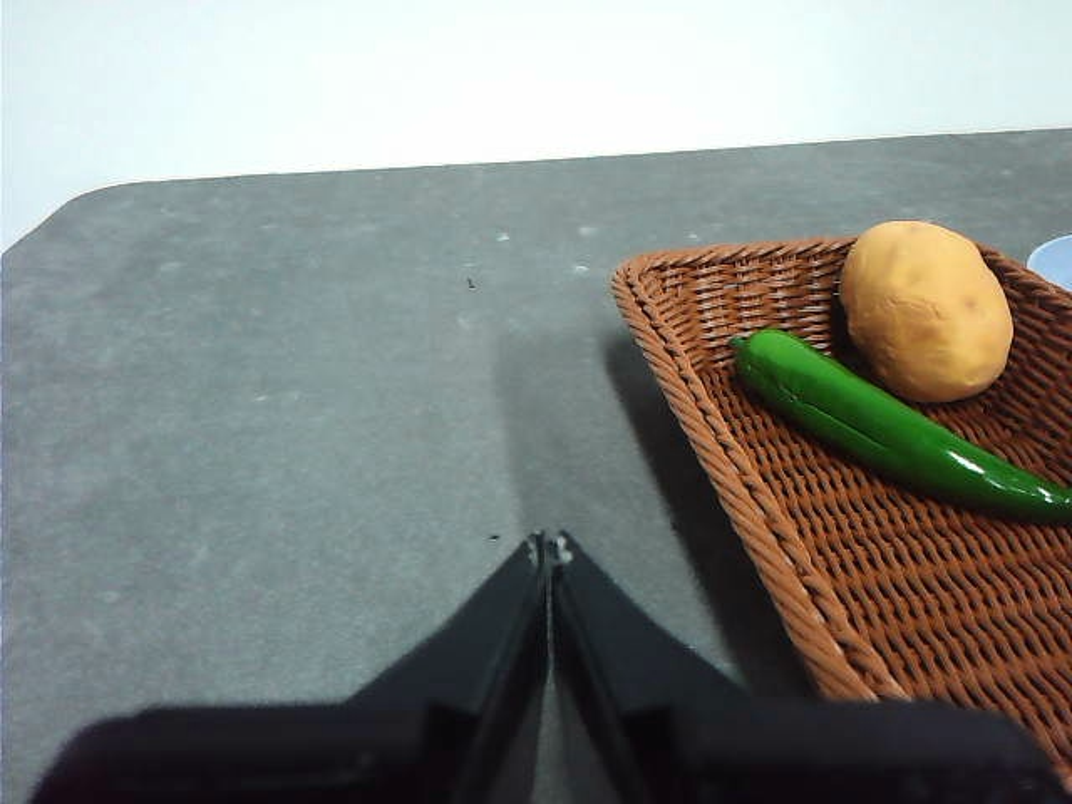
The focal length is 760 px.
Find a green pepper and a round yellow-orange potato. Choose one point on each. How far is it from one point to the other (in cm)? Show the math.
Green pepper: pixel (850, 414), depth: about 31.3 cm
Round yellow-orange potato: pixel (925, 302), depth: about 33.1 cm
Offset in the image plane: about 6.3 cm
Depth offset = 33.1 - 31.3 = 1.8 cm
Total distance = sqrt(offset in the image plane^2 + depth offset^2) = sqrt(6.3^2 + 1.8^2) = 6.6 cm
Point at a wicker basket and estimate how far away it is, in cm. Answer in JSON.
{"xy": [910, 595], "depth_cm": 26.1}
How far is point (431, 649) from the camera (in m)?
0.09
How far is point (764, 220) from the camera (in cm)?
59.7
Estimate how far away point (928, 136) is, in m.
0.78
